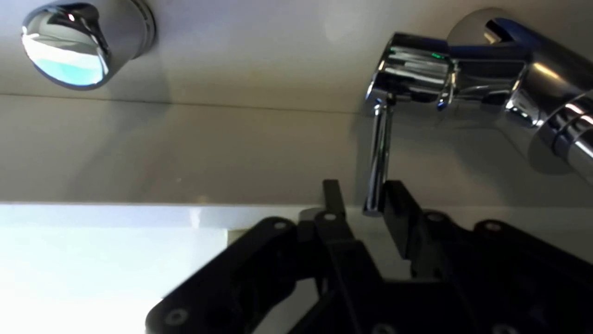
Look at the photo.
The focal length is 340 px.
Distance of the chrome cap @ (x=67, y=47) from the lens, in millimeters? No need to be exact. Depth: 163 mm.
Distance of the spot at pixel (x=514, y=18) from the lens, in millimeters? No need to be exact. Depth: 231 mm.
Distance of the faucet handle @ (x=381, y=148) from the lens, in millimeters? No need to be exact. Depth: 174 mm.
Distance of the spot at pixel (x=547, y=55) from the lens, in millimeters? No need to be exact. Depth: 174 mm.
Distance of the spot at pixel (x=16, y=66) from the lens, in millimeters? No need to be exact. Depth: 224 mm.
